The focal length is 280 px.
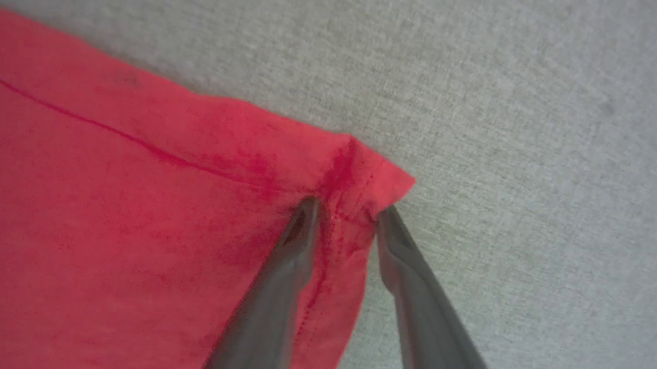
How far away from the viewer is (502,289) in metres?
0.113

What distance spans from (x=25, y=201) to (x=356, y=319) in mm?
116

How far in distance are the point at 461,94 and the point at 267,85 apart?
6.2 cm

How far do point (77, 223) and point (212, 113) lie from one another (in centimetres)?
5.6

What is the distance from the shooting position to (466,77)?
0.293 ft

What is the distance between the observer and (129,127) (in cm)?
8.2

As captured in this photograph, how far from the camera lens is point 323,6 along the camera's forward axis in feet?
0.255

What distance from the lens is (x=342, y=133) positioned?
0.087m

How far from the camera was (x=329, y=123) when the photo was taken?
0.086m

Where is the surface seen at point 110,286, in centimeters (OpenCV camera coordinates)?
(-7.3, 3.4, 9.5)

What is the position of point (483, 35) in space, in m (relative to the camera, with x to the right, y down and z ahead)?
(0.050, -0.048, 0.087)

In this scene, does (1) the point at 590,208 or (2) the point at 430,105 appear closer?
(2) the point at 430,105

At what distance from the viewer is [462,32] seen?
0.282 ft

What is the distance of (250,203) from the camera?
94 millimetres

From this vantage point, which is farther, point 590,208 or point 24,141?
point 590,208

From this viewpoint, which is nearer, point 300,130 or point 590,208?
point 300,130

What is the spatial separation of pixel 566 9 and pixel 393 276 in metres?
0.108

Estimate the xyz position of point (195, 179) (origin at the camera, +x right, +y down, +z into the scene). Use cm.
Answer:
(-4.2, -0.2, 9.0)

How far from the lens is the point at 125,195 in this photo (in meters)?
0.088

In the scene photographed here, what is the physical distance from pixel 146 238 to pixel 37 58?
59 mm

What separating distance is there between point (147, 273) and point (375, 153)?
8.6 cm
